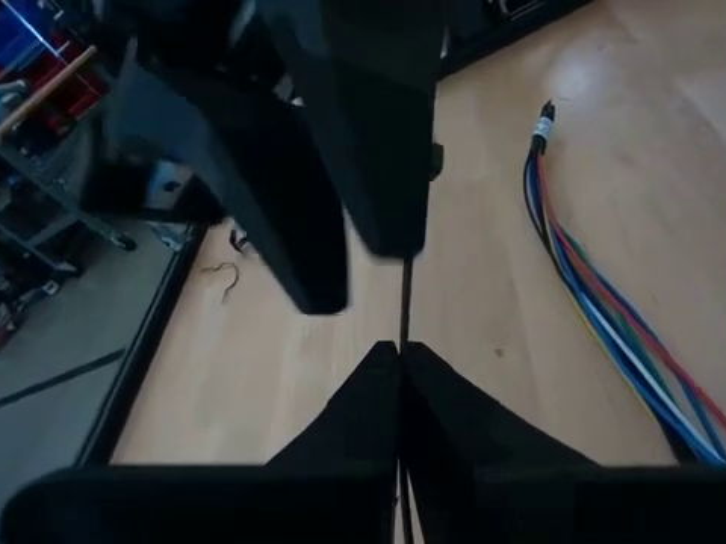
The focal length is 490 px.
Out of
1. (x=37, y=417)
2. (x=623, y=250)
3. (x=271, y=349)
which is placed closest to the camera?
(x=623, y=250)

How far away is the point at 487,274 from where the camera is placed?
0.310 meters

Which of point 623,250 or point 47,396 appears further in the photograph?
point 47,396

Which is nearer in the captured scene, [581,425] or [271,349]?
[581,425]

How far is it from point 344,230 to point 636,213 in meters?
0.230

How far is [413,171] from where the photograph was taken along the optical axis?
0.298 ft

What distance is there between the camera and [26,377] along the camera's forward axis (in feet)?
9.324

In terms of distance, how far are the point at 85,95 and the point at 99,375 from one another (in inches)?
100.15

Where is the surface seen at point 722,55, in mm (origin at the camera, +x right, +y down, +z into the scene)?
(237, -143, 322)

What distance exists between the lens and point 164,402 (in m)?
0.411

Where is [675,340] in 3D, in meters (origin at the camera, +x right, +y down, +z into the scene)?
(0.142, 0.031, 0.222)

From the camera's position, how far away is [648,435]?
20.3 cm

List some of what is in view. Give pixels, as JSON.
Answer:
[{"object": "thin black zip tie", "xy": [404, 309]}]

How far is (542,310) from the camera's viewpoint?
0.888ft

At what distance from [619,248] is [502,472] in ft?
0.826

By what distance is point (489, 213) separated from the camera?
0.346 metres

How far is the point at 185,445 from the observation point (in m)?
0.360

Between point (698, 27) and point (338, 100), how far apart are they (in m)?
0.394
